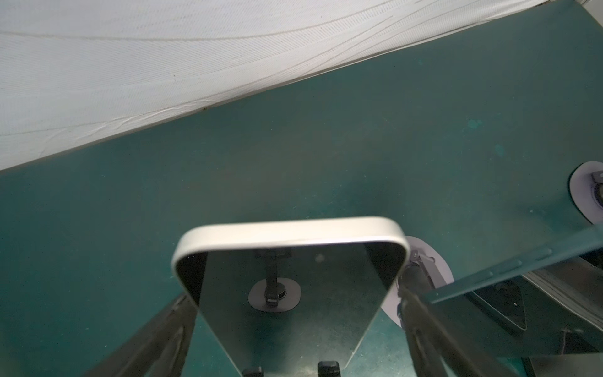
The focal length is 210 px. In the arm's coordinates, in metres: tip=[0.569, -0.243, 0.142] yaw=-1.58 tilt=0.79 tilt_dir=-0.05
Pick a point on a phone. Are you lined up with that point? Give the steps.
Phone: pixel (287, 293)
Going straight down, the gripper lands at: (295, 302)
Error right in the image ≈ -0.004 m
Error up in the image ≈ 0.007 m
Image right, in the arm's axes = (cos(yaw), sin(yaw)) = (cos(-1.58), sin(-1.58)) = (-0.009, -1.000)
Image up, in the arm's axes = (-sin(yaw), cos(yaw)) = (1.000, -0.009)
Move = error right × image right + error up × image up = -0.004 × (-0.009, -1.000) + 0.007 × (1.000, -0.009) = (0.007, 0.004) m
Target = tip + move = (0.569, -0.243) + (0.007, 0.004) = (0.576, -0.239) m
Distance to move = √(0.007² + 0.004²) = 0.008 m
Lined up (within 0.02 m)? 0.008 < 0.02, so yes
